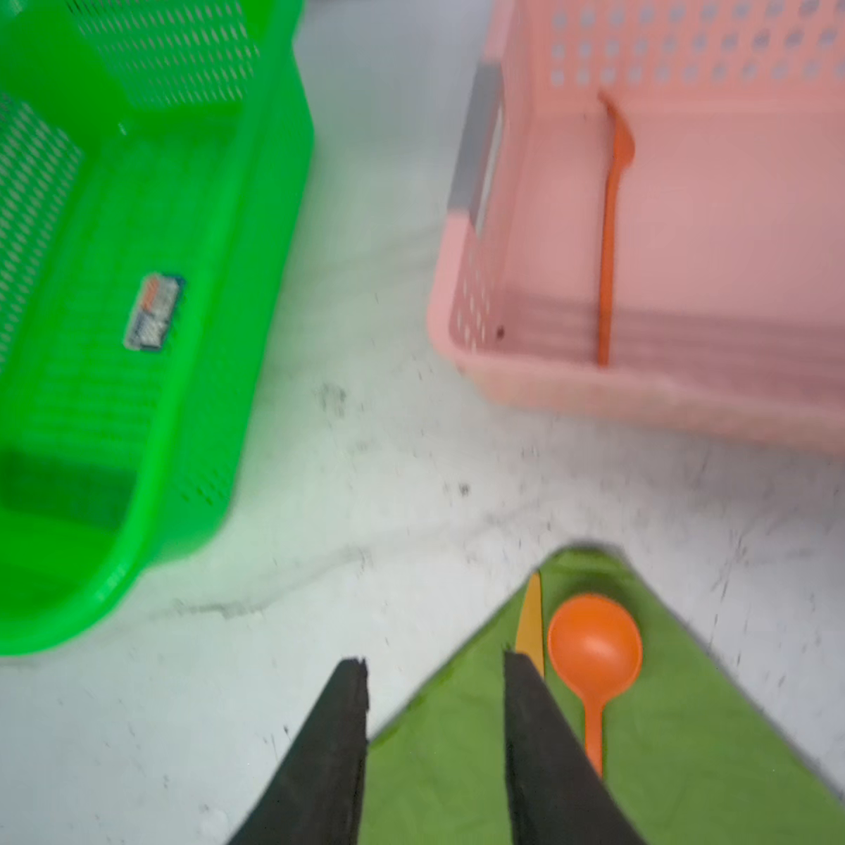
Prompt: If the image gets a direction arrow showing which way the gripper must move to reach the orange spoon at [596, 643], does it point left or right?
Response: Right

Prompt: On which side of the paler orange knife at [531, 615], left or right as the camera sees it, should a brace go so it doesn't tip when the gripper pulls it sideways?
Response: Left

Prompt: If a perception system reported the orange spoon at [596, 643]'s side relative to the gripper in the camera view without error, which side would it report, right or left?
Response: Right

Prompt: After turning the picture upside down, would the orange fork at [610, 219] end up nearer the top edge than the paler orange knife at [531, 615]?
Response: No

